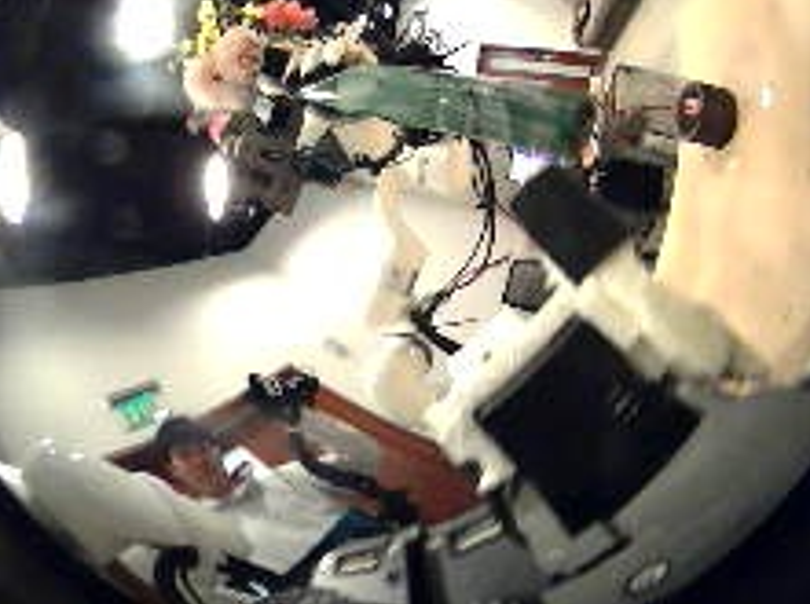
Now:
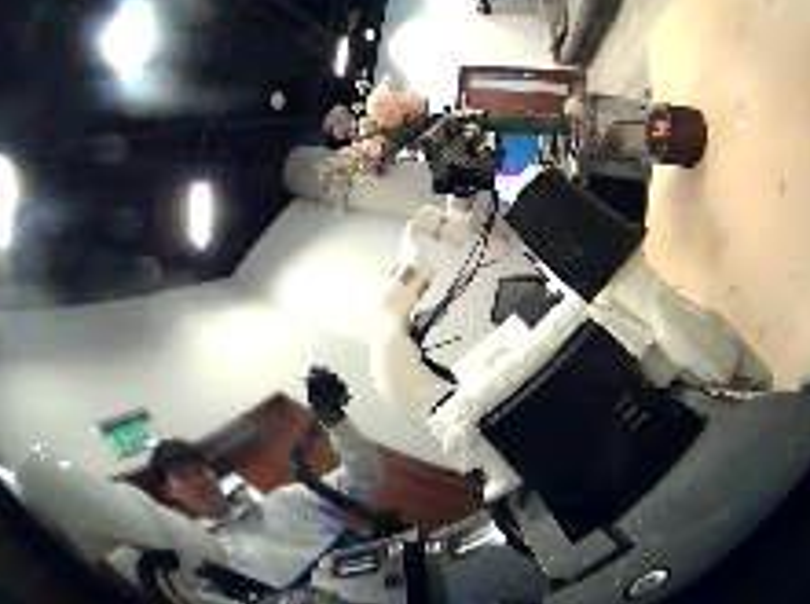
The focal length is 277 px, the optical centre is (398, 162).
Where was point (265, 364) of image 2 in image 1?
[276, 337]
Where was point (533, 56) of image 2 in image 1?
[555, 37]
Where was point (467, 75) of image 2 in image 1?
[486, 54]
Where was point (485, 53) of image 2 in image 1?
[506, 32]
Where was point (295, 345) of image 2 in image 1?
[309, 318]
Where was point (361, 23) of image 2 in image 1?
[379, 0]
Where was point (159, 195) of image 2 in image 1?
[173, 169]
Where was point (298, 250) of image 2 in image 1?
[313, 226]
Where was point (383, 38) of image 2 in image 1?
[401, 16]
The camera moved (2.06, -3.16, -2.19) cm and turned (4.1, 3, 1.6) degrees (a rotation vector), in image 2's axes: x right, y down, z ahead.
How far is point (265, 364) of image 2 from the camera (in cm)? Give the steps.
Same point in image 1: (276, 337)
Lens distortion: too large to triangulate
Depth: about 155.1 cm
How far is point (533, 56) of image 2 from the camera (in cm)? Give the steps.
Same point in image 1: (555, 37)
Lens distortion: too large to triangulate
Depth: about 386.8 cm
